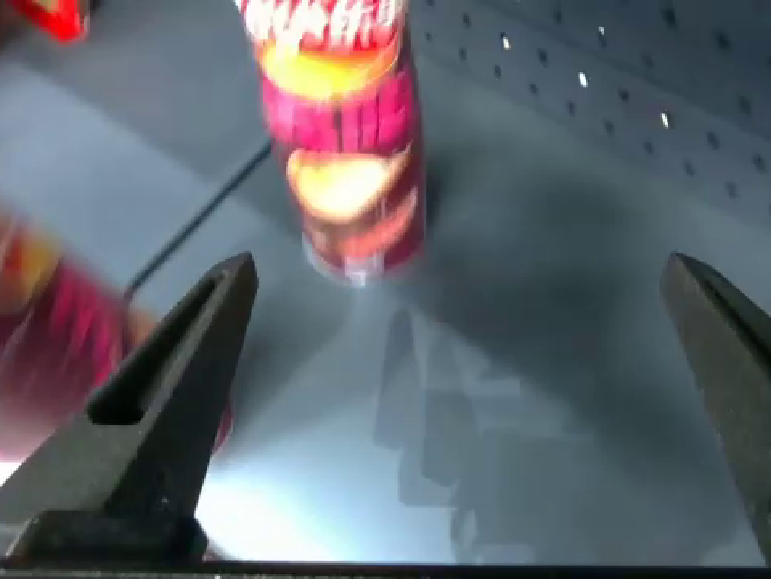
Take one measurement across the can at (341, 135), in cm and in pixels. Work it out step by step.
Physical size: about 4.9 cm
Edges: (277, 145), (419, 125)
Apparent size = sqrt((419 - 277)^2 + (145 - 125)^2) = 143 px
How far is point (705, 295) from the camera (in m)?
0.10
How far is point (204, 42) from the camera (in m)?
0.34
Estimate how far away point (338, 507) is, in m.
0.23
